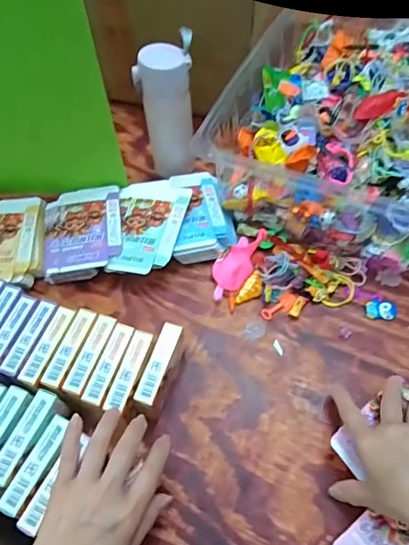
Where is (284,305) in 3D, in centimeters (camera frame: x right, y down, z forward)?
(10.5, 4.4, 56.7)

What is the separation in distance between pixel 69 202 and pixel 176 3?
331 millimetres

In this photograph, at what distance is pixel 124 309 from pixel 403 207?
0.401 metres

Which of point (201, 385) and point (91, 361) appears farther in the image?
point (201, 385)

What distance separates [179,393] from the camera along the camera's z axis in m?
0.510

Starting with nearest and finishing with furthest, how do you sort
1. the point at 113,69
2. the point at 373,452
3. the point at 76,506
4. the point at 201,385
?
the point at 76,506, the point at 373,452, the point at 201,385, the point at 113,69

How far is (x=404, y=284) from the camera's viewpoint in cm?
58.0

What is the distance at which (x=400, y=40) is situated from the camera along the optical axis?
682 mm

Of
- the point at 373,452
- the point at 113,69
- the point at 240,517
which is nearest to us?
the point at 373,452

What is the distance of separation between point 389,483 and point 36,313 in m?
0.395

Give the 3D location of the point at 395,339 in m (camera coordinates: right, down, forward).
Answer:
(0.239, 0.084, 0.539)

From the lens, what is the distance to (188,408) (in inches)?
19.62

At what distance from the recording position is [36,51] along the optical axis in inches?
39.57

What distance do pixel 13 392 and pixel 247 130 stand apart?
0.452 m

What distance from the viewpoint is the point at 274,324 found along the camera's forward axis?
1.825ft

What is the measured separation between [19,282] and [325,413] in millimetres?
417

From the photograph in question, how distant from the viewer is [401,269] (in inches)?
22.78

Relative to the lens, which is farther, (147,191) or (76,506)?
(147,191)

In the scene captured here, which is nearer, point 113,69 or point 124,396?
point 124,396

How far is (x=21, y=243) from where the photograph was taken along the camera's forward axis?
0.591 meters

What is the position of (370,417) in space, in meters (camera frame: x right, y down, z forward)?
(0.178, 0.156, 0.462)

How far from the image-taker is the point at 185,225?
0.599m

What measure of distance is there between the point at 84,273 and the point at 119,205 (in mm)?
113
